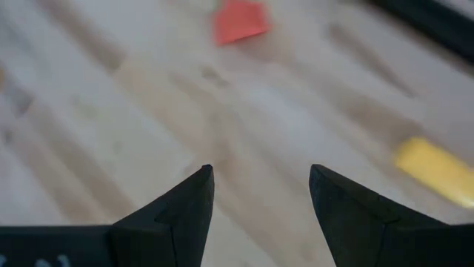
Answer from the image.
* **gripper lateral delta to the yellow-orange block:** Right 14.3 cm
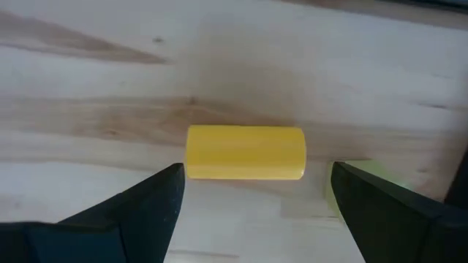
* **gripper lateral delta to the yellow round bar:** Left 0.6 cm
